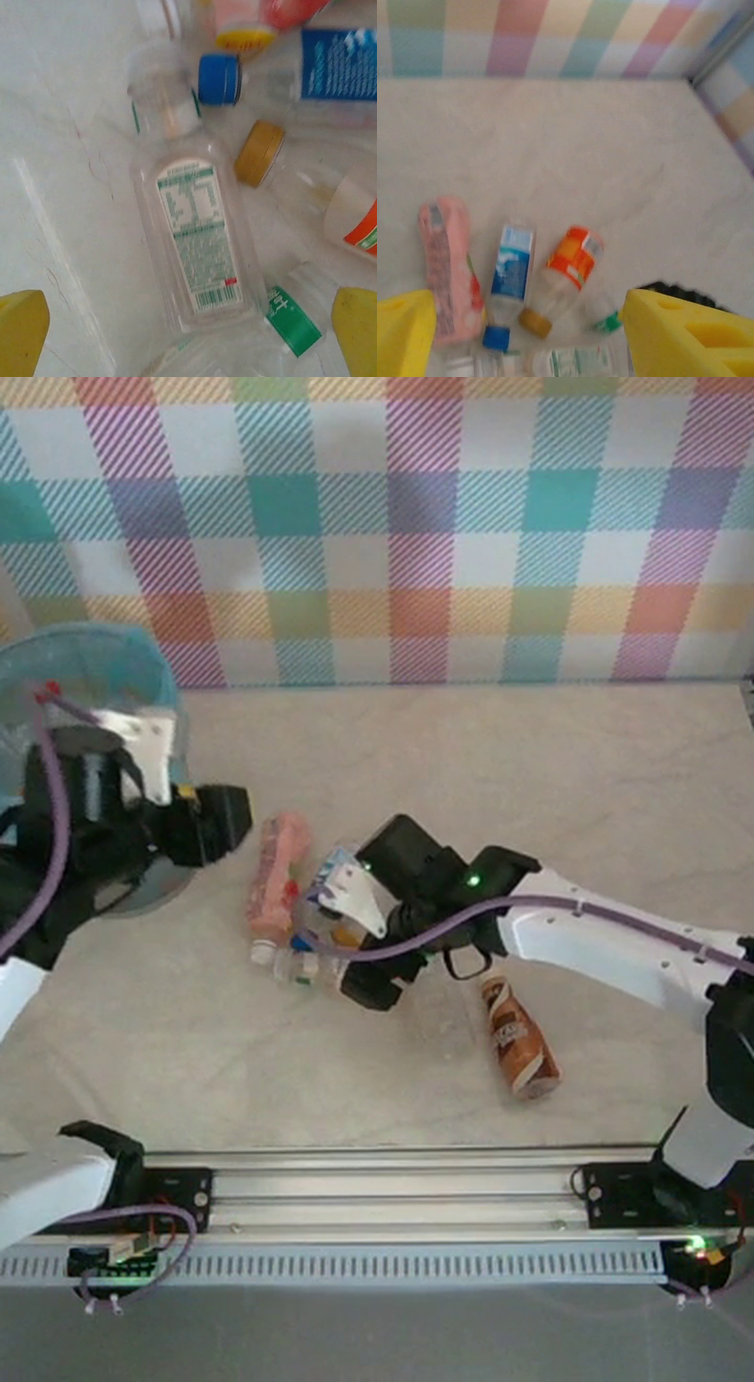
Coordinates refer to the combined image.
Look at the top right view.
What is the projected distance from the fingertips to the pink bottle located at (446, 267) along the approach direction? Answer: 21 cm.
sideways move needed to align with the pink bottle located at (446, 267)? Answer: Left: 9 cm.
